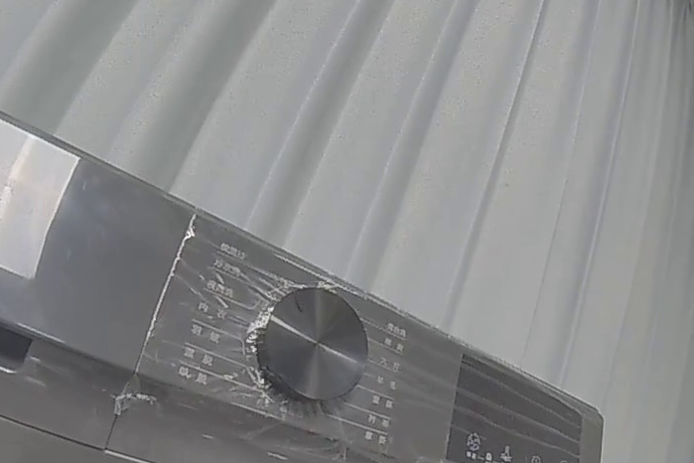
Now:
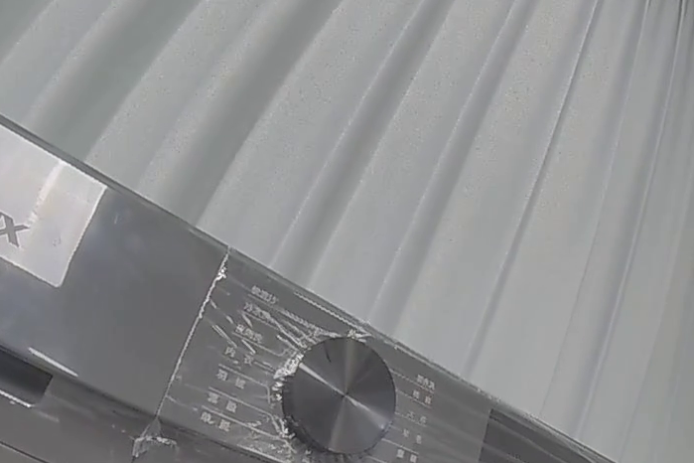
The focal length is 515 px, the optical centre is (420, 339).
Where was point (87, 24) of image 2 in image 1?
[43, 8]
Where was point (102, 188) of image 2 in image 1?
[73, 158]
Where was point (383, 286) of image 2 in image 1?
[358, 242]
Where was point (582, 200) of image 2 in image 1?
[549, 157]
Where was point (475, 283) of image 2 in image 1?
[446, 244]
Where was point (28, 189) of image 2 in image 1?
out of view
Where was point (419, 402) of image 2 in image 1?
[391, 349]
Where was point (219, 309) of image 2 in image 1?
[190, 267]
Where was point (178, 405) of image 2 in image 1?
[155, 362]
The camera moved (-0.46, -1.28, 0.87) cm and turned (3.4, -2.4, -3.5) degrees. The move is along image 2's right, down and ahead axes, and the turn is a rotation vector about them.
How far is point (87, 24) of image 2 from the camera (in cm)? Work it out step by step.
Match in image 1: (43, 8)
Lens distortion: too large to triangulate
Estimated depth ≈ 58.5 cm
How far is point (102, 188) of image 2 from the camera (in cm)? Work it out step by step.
Match in image 1: (73, 158)
Lens distortion: too large to triangulate
Estimated depth ≈ 20.7 cm
